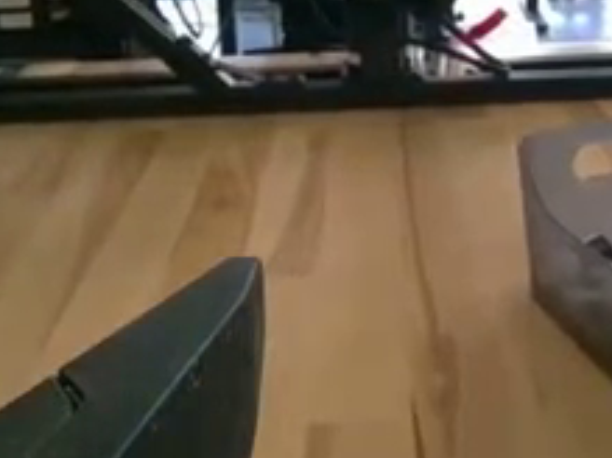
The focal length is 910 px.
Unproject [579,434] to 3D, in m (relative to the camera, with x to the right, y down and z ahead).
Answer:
(0.109, 0.081, 0.360)

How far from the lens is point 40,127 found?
76.4cm

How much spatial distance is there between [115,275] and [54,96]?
0.284m

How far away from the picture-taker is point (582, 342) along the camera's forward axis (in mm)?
413

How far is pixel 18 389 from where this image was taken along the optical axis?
1.384 ft

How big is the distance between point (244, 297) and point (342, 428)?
29.3 centimetres

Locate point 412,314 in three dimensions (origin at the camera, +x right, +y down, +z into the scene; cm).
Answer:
(5.3, 4.1, 45.3)

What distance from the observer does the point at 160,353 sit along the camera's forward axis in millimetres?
81

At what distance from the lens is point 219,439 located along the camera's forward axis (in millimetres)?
86

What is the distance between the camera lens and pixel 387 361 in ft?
1.374

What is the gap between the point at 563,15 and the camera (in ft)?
12.255

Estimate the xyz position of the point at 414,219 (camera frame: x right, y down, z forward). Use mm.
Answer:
(68, -7, 558)

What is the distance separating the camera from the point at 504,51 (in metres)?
0.797

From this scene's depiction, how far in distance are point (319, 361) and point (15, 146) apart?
1.313ft

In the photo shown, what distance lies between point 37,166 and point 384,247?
0.293 meters

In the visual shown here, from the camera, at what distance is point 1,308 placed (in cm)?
49.1

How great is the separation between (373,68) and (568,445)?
1.482 feet

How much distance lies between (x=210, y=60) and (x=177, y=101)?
0.044m
